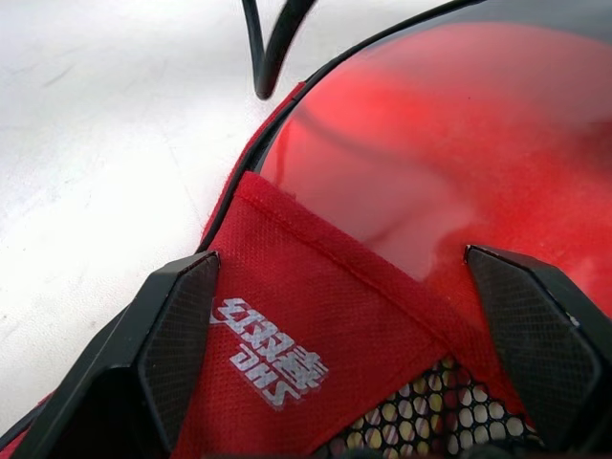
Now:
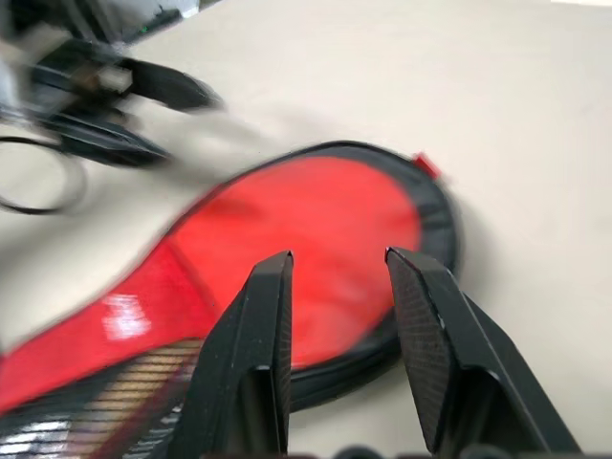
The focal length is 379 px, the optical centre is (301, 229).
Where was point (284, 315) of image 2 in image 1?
on the gripper
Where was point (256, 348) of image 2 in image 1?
on the gripper
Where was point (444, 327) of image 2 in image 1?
on the gripper
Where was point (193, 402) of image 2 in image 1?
on the gripper
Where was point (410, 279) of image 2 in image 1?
on the gripper
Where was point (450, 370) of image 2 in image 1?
on the gripper
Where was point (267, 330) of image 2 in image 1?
on the gripper
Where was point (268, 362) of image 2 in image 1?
on the gripper
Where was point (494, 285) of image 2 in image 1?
out of view
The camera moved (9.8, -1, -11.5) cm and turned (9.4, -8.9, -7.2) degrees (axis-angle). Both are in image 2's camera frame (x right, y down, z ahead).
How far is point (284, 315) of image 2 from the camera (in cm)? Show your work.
Match in image 1: it moves with the camera, so can't triangulate
Depth ~ 7.4 cm
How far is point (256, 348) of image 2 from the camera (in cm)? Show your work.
Match in image 1: it moves with the camera, so can't triangulate
Depth ~ 6.4 cm
